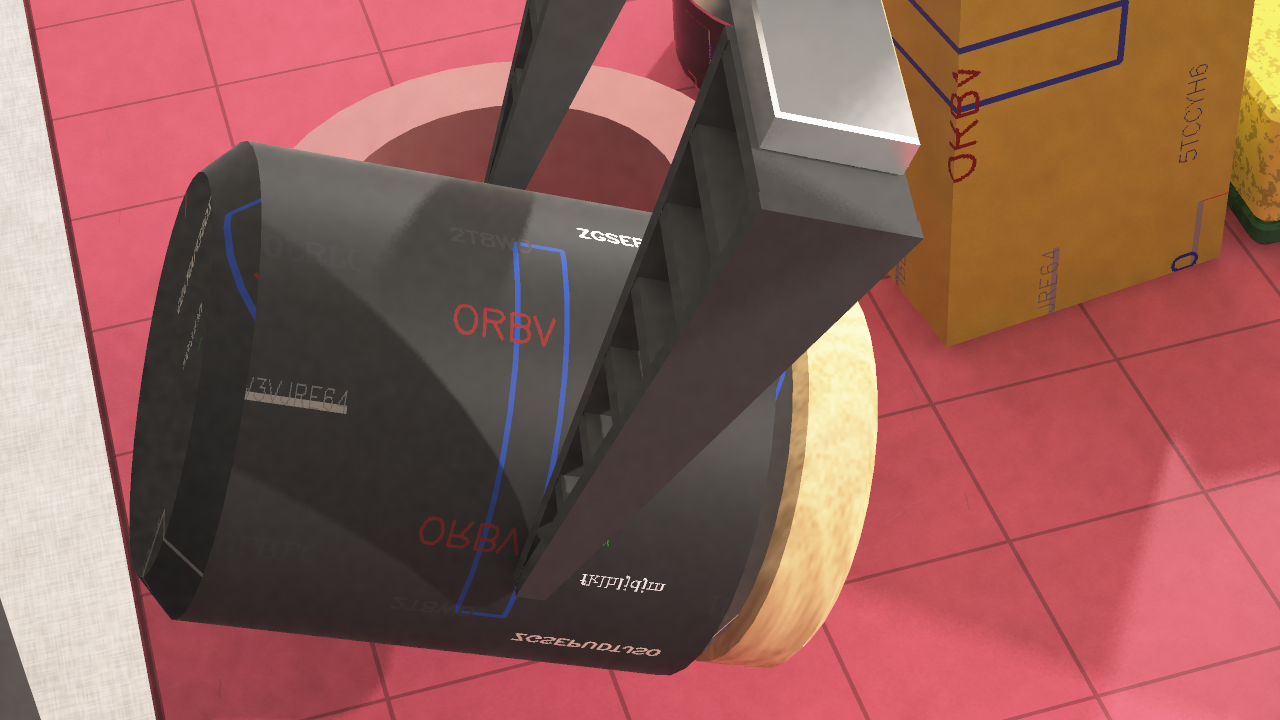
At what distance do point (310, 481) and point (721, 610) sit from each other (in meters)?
0.071

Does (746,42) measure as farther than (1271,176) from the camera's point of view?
No

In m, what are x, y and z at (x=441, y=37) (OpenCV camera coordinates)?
(-0.053, -0.087, 0.663)

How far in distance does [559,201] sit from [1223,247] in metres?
0.235

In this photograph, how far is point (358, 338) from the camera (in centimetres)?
36.4

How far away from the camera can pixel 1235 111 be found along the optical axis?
0.548 m

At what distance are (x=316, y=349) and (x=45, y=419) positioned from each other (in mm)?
1350

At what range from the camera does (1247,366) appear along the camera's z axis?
0.550 m

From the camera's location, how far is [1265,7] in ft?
1.924

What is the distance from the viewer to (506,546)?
37.5 centimetres

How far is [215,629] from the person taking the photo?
0.507m

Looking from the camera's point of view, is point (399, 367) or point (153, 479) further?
point (153, 479)

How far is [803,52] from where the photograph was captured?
0.290 m

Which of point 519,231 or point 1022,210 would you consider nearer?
point 519,231

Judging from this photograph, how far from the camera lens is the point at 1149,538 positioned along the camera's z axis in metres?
0.513

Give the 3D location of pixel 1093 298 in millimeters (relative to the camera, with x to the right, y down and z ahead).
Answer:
(105, -14, 568)

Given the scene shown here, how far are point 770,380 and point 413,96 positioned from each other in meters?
0.263
